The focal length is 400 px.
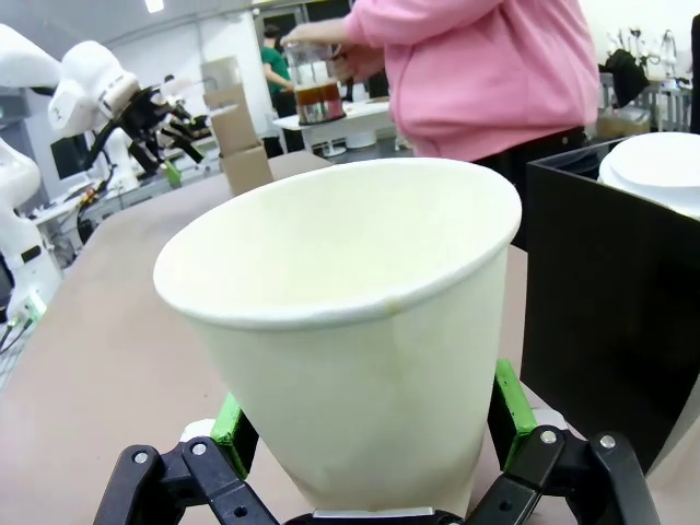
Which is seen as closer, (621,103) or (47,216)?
(47,216)

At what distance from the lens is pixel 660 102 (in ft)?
10.171

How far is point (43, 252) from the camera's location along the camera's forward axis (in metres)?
0.743

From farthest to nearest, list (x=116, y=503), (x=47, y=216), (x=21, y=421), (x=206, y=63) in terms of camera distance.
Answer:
(x=206, y=63) → (x=47, y=216) → (x=21, y=421) → (x=116, y=503)

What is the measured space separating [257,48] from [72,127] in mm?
6182

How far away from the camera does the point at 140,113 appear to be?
579 millimetres

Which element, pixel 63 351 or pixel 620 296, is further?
pixel 63 351

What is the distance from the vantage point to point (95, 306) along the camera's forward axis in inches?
18.41

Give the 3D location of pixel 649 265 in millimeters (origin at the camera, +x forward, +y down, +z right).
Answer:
(123, -2, 115)

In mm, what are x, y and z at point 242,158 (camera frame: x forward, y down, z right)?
(709, -213, -203)

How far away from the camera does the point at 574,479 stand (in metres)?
0.081

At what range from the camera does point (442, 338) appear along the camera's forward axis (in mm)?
67

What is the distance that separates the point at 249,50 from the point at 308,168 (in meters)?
6.001

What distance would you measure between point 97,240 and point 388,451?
913 millimetres

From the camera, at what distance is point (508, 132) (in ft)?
1.747

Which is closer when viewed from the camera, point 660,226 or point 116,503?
point 116,503

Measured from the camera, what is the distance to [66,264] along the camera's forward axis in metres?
2.074

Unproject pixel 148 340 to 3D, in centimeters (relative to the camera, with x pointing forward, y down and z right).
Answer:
(36.5, 7.0, -20.5)

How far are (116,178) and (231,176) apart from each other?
5.783ft

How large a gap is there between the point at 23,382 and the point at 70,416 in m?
0.144

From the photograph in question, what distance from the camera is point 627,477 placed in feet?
0.220

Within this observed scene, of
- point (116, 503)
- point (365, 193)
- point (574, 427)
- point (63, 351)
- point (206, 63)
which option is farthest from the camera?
point (206, 63)

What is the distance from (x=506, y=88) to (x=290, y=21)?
648.2 centimetres
